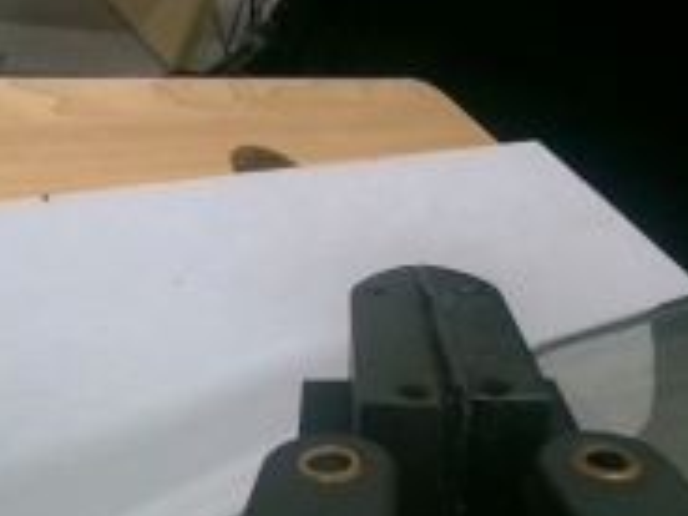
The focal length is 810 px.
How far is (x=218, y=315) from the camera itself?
293 millimetres

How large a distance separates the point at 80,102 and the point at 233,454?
220mm

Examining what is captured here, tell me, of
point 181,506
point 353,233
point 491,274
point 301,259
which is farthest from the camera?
point 491,274

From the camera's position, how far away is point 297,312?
31.6 cm

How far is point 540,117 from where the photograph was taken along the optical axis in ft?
3.825

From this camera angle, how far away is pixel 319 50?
149.0 centimetres

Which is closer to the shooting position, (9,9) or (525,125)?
(525,125)

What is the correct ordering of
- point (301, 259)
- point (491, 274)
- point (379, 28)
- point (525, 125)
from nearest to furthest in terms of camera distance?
1. point (301, 259)
2. point (491, 274)
3. point (525, 125)
4. point (379, 28)

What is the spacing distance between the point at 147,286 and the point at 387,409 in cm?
21.9

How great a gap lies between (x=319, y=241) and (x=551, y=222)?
19.4 centimetres

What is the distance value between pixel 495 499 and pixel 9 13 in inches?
75.90

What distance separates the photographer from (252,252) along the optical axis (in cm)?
33.1

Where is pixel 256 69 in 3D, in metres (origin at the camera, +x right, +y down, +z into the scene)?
(-0.167, -0.356, 1.574)

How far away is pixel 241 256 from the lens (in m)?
0.327

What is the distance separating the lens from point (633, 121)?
1065mm

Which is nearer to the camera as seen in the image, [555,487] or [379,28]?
[555,487]

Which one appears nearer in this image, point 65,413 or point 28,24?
point 65,413

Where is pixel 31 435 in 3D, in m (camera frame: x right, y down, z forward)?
(-0.086, 0.049, 0.219)

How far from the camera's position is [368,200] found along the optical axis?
41.2cm

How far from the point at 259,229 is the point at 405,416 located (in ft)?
0.890

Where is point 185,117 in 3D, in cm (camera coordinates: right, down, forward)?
(-8.3, -7.3, 43.2)

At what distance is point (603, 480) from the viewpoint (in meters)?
0.068
